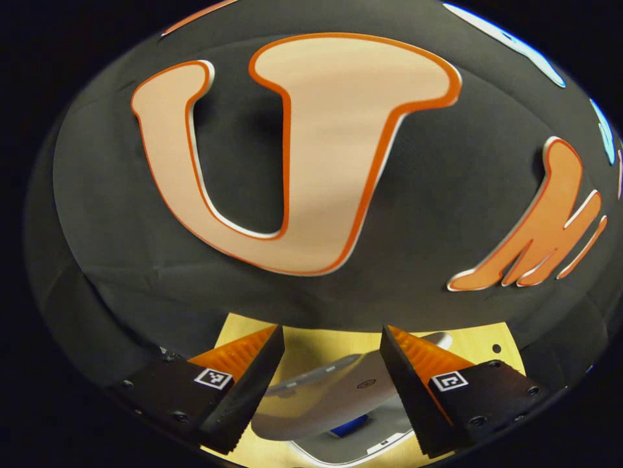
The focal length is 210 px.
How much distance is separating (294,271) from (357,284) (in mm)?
113

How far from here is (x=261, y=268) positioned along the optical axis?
31.9cm

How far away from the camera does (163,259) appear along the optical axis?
1.031 feet

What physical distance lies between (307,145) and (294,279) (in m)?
0.239

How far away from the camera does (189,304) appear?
0.438 metres

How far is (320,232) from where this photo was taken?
0.235 m

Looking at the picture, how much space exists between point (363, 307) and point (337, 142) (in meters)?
0.355

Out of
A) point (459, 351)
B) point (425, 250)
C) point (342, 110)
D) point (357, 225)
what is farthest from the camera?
point (459, 351)

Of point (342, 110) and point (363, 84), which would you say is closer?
point (363, 84)

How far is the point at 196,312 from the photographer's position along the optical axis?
0.486 m

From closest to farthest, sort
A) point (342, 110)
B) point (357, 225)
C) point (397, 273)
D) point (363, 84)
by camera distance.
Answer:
point (363, 84), point (342, 110), point (357, 225), point (397, 273)

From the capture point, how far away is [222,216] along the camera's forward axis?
24.4cm

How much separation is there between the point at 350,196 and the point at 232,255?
0.200 metres

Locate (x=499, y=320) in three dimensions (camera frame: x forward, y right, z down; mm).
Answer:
(507, 748, 397)

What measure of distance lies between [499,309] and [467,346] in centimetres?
22.1

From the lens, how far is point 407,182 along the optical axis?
0.194 m

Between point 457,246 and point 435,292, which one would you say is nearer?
point 457,246

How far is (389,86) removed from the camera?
114mm

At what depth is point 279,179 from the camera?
7.92 inches

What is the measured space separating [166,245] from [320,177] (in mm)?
291

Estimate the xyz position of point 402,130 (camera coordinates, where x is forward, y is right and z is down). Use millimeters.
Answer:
(158, 81, -111)

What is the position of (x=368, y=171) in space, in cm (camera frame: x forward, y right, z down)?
(17.6, 5.0, -6.4)

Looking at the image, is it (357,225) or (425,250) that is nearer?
(357,225)
